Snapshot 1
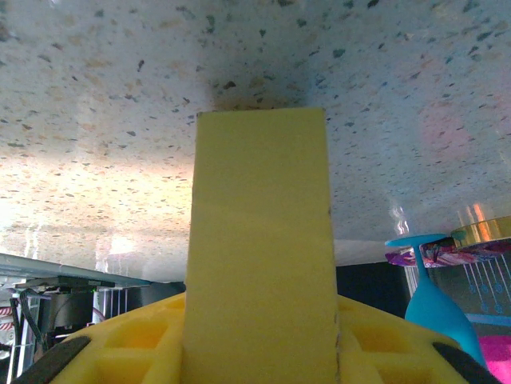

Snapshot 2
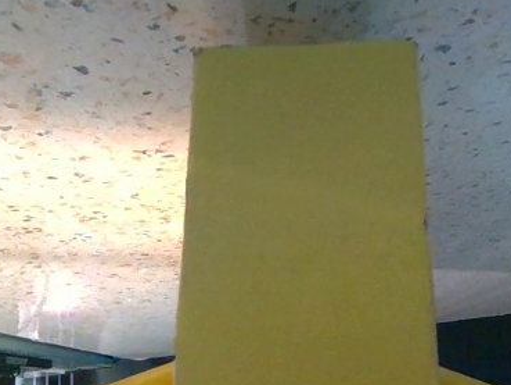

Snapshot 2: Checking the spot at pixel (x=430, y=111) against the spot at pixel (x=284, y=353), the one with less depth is the spot at pixel (x=284, y=353).
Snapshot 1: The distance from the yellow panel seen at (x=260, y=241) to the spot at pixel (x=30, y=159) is 86 mm.
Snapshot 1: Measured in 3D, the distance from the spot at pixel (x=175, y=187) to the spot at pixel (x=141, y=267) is 317 mm.
